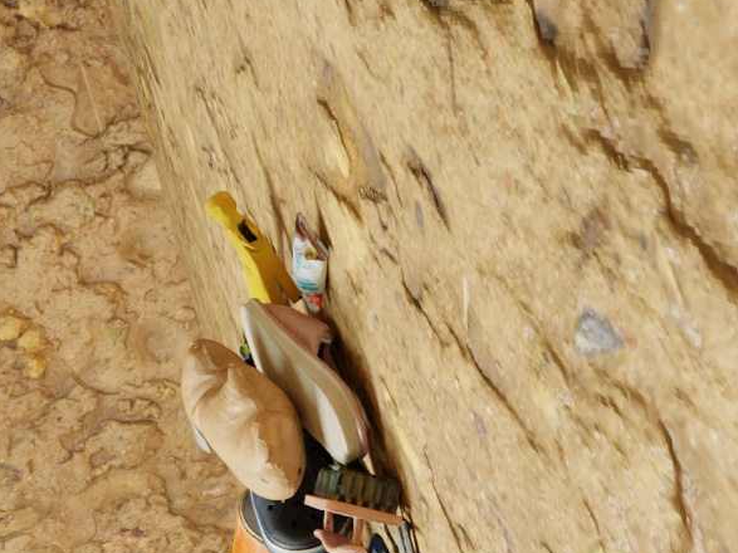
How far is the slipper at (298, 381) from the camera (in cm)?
103.7
